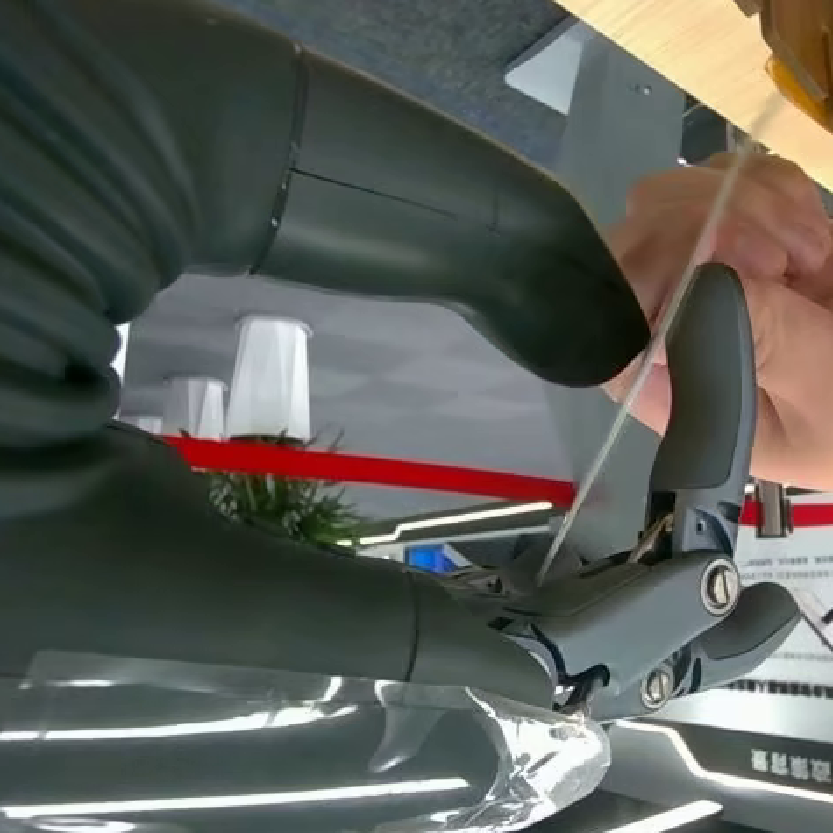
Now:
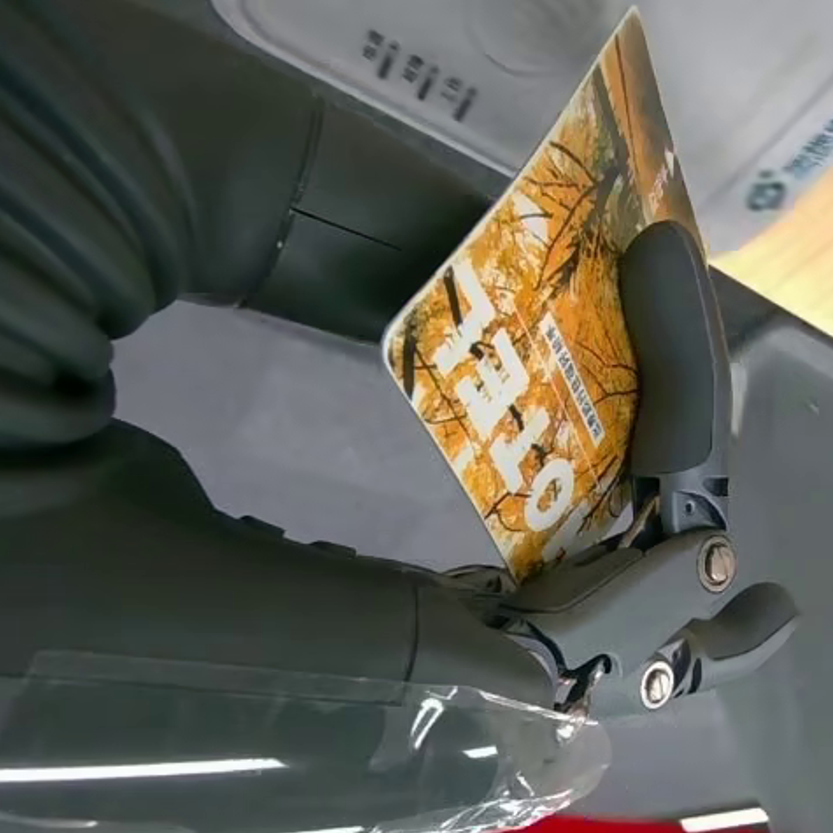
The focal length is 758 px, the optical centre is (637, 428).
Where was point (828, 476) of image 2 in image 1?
[655, 172]
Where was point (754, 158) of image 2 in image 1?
out of view
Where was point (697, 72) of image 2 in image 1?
out of view
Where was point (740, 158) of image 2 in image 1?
out of view
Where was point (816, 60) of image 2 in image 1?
out of view
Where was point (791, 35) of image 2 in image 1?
out of view
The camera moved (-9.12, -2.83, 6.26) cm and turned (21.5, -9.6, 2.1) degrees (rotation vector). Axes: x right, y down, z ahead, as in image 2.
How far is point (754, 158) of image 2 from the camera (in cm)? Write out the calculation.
Same point in image 1: out of view, so can't triangulate
Depth by eye ≈ 17.1 cm
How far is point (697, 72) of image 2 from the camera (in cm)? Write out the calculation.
Same point in image 1: out of view, so can't triangulate
Depth by eye ≈ 15.2 cm
